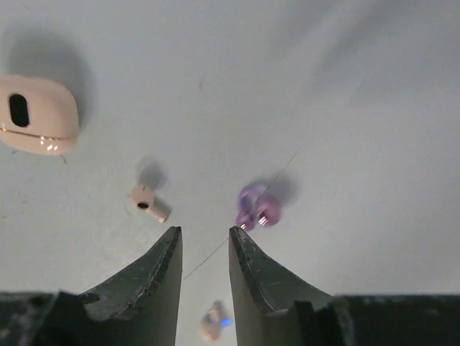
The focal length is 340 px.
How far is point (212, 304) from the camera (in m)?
0.266
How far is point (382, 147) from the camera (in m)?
0.184
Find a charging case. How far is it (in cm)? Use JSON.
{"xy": [31, 103], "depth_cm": 18.7}
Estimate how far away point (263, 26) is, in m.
0.167
